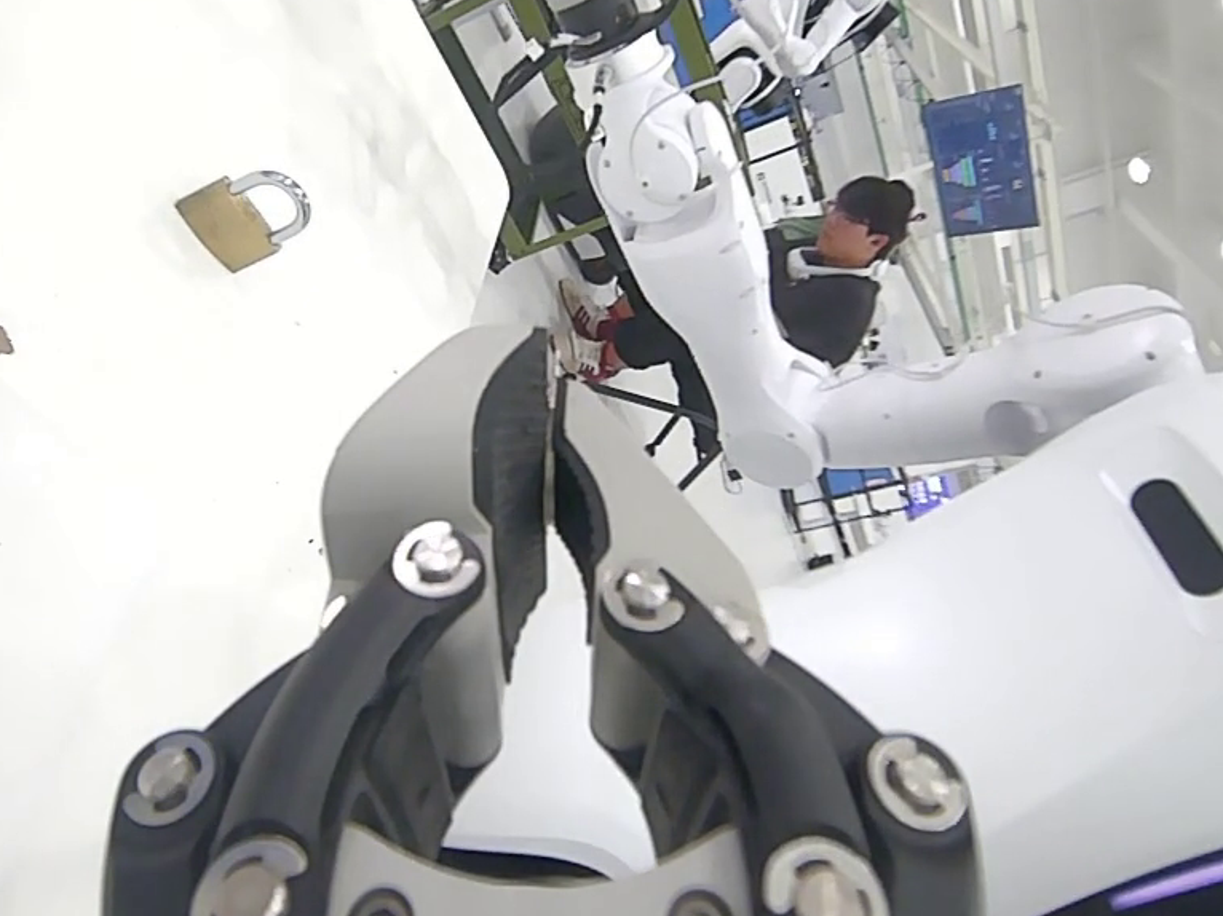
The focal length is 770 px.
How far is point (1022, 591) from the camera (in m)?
0.376
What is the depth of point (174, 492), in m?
0.329
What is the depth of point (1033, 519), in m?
0.402
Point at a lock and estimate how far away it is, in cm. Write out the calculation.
Position in the image: (214, 211)
Endpoints: (229, 180), (269, 256)
Apparent size = sqrt((269 - 229)**2 + (256 - 180)**2) = 86 px
True size ~ 4.1 cm
Depth = focal length * true size / apparent size = 770 * 4.1 / 86 = 36.7 cm
